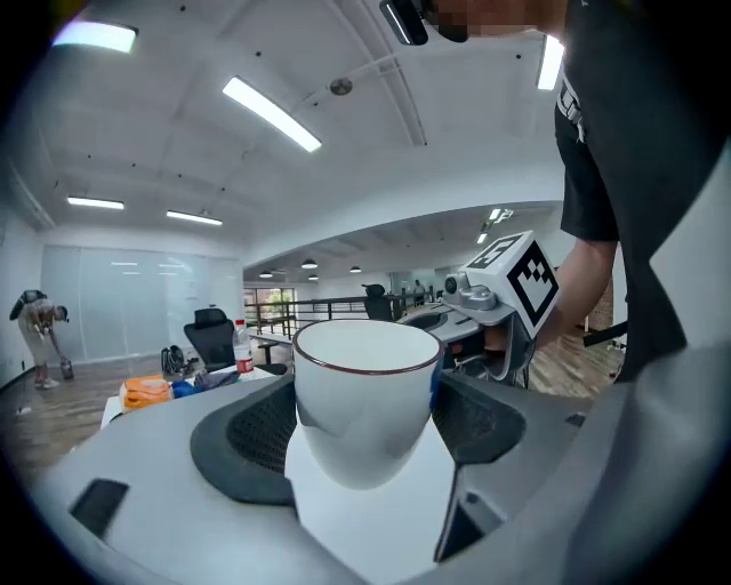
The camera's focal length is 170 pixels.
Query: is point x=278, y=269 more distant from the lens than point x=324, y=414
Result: Yep
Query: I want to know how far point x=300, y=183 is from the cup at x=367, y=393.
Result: Approx. 473 centimeters
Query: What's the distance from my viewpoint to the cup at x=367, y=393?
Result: Approx. 6 centimeters
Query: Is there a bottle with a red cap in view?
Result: Yes, there is.
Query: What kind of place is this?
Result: A large indoor office or workspace
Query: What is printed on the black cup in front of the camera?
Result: The cup in front isn't black; it is white with a thin brown rim.
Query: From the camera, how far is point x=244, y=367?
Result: Approx. 50 centimeters
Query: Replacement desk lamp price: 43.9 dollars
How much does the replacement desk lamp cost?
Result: 43.9 dollars
